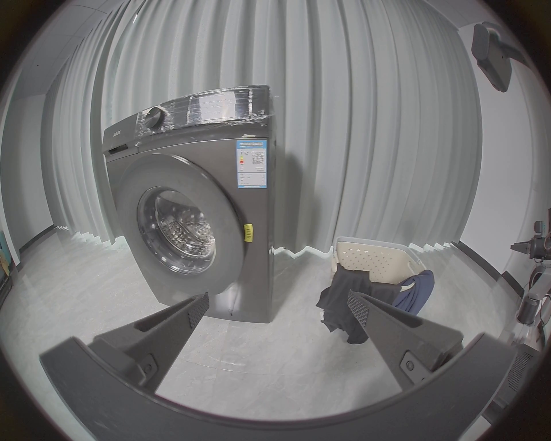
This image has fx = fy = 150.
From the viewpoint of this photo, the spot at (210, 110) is 10.7 inches away.
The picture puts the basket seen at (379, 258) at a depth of 24.5 inches.
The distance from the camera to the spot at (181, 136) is 11.7 inches.
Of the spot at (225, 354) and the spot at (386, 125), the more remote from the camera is the spot at (386, 125).
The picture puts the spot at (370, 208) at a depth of 38.9 inches.
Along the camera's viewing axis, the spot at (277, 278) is 34.6 inches out.
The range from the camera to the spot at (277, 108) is 29.0 inches.
